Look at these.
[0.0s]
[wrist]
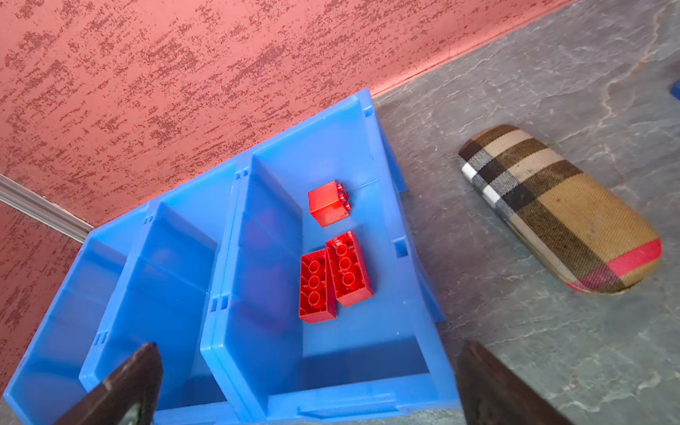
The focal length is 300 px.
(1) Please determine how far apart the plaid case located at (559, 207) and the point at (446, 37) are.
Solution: approx. 0.305 meters
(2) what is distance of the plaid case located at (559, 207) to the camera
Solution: approx. 0.245 meters
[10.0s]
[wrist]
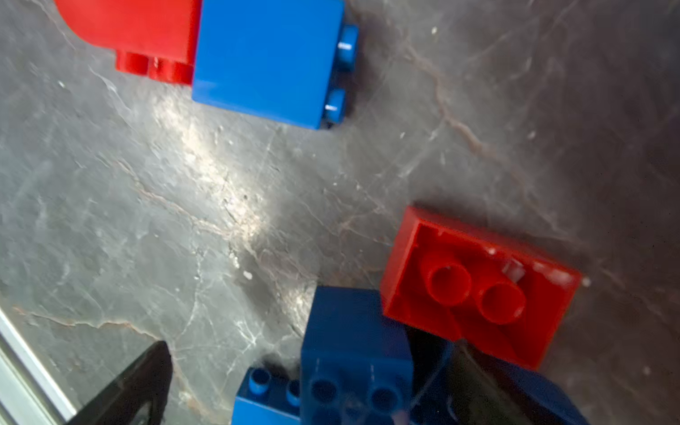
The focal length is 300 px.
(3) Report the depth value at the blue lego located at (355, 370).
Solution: approx. 0.090 meters
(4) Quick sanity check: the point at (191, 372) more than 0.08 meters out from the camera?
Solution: yes
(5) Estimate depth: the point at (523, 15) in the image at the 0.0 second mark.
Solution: approx. 0.425 meters
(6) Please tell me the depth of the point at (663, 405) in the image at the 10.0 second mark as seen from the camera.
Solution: approx. 0.130 meters
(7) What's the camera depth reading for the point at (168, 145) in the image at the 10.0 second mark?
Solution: approx. 0.116 meters
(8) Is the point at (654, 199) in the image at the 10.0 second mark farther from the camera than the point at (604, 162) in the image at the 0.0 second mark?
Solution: no
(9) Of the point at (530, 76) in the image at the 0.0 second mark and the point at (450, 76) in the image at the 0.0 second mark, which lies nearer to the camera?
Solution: the point at (530, 76) in the image at the 0.0 second mark
